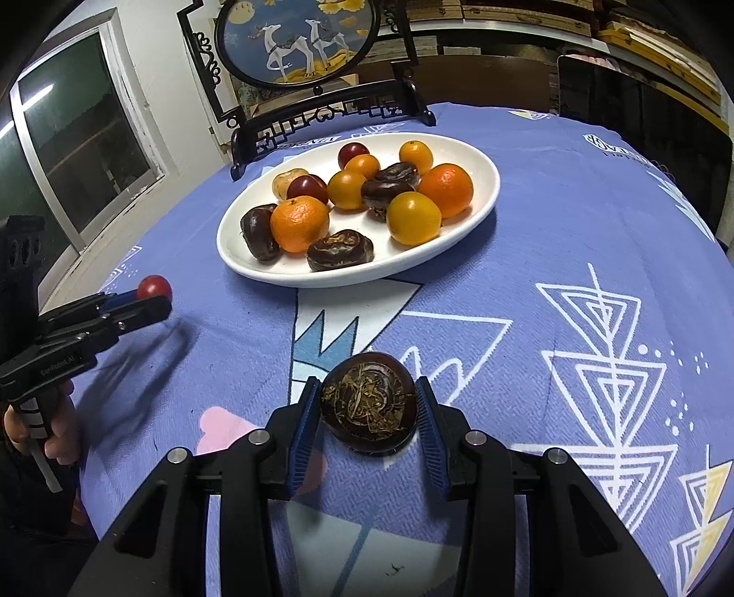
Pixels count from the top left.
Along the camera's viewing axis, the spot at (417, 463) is 4.3 in out.
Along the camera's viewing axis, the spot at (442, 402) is 5.0 in out.
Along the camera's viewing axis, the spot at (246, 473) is 2.4 in out.
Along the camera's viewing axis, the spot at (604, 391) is 4.1 in out.
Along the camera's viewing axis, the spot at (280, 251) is 8.7 in out.
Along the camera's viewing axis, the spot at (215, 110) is 15.0 in out.
